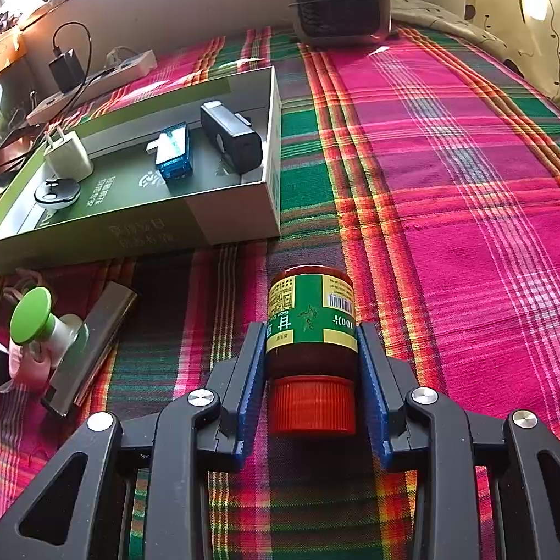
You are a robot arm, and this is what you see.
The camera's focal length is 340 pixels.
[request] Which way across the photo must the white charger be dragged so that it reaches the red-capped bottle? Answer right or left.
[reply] right
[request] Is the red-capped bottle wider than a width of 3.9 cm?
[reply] no
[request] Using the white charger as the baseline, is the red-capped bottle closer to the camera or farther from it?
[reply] closer
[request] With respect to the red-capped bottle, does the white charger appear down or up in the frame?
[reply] up
